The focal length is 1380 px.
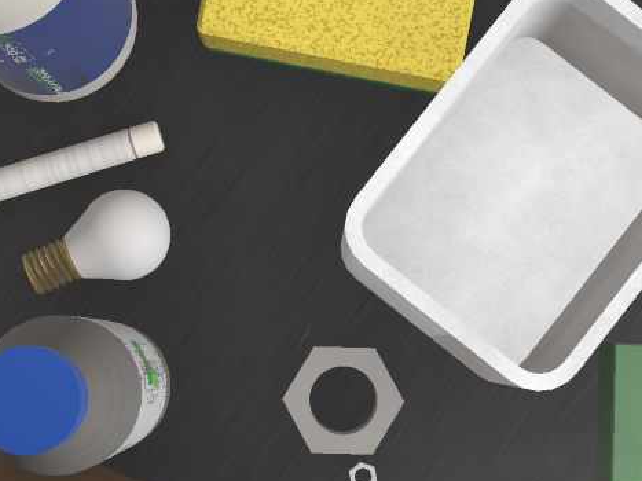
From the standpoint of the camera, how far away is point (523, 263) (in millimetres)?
524

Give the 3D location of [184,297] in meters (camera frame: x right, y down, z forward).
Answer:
(-0.052, 0.022, 0.526)

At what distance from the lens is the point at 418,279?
0.523 meters

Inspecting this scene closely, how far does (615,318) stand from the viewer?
1.439 feet

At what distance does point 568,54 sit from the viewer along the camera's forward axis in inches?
20.50

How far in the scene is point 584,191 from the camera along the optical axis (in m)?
0.526

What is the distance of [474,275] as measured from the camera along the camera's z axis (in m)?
0.524

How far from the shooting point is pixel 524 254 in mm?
524

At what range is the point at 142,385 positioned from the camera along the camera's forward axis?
43.9cm

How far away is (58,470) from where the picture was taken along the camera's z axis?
41.8 cm
